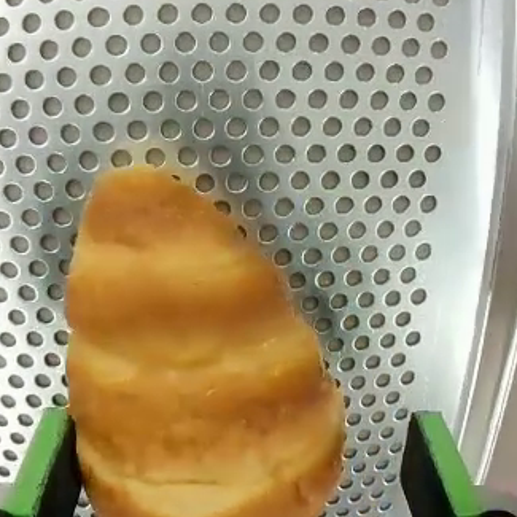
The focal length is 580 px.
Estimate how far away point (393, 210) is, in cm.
15.1
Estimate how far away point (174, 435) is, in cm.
11.3
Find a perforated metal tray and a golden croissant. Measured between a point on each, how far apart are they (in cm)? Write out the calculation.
Perforated metal tray: pixel (447, 105), depth ~ 14.2 cm
Golden croissant: pixel (201, 376), depth ~ 11.4 cm
Offset in the image plane ~ 8.9 cm
Depth offset = 14.2 - 11.4 = 2.8 cm
Total distance = sqrt(offset in the image plane**2 + depth offset**2) = sqrt(8.9**2 + 2.8**2) = 9.3 cm
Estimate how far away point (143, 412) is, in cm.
11.3
